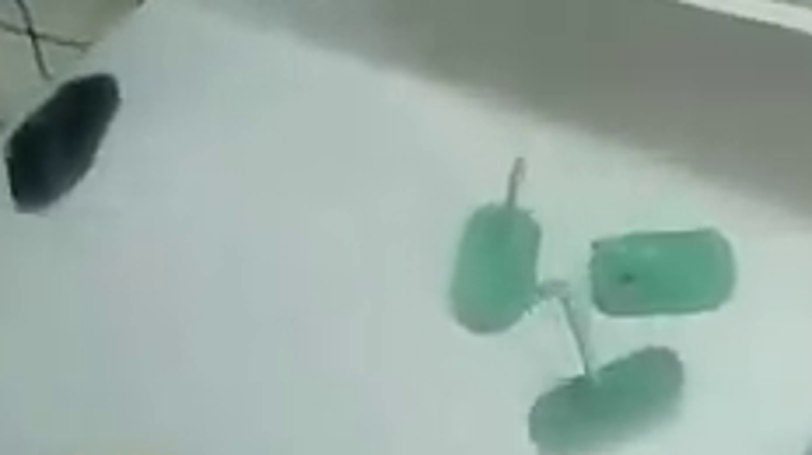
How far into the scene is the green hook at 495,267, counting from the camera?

About 0.236 m

